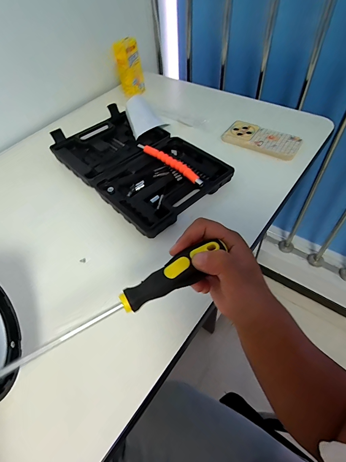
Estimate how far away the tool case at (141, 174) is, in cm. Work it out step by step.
Edges: (54, 130), (167, 228)
True size parallel to the image plane ≈ 30.1 cm
Size in the image = sqrt((167 - 54)^2 + (228 - 130)^2) = 150 px
Focal length ≈ 270 px
Distance from the camera = focal length * true size / size in the image = 270 * 30.1 / 150 = 54.2 cm
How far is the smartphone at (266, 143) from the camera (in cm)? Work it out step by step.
Edges: (227, 129), (298, 151)
True size parallel to the image plane ≈ 15.7 cm
Size in the image = sqrt((298 - 227)^2 + (151 - 129)^2) = 74 px
Distance from the camera = focal length * true size / size in the image = 270 * 15.7 / 74 = 57.3 cm
